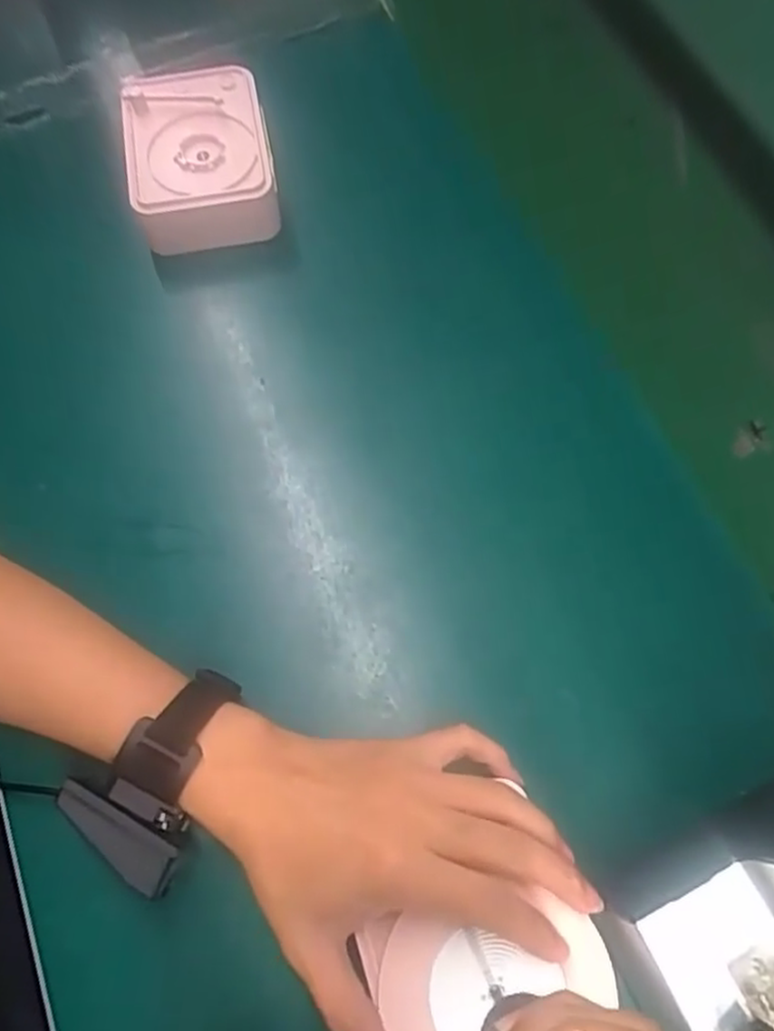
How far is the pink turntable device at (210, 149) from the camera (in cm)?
51.1
